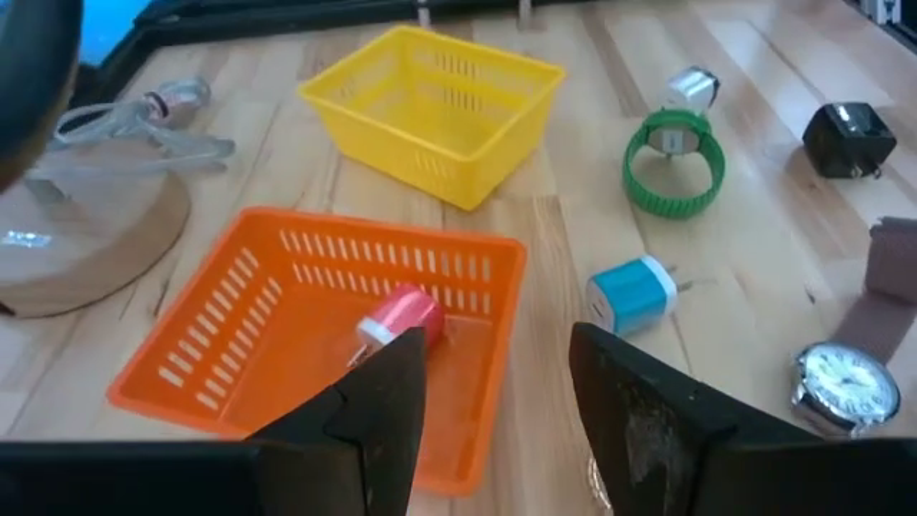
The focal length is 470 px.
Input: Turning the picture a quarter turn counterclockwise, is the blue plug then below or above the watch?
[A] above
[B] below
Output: B
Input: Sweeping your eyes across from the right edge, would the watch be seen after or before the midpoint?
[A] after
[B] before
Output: B
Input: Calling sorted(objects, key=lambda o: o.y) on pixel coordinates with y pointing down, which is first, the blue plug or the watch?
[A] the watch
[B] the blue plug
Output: B
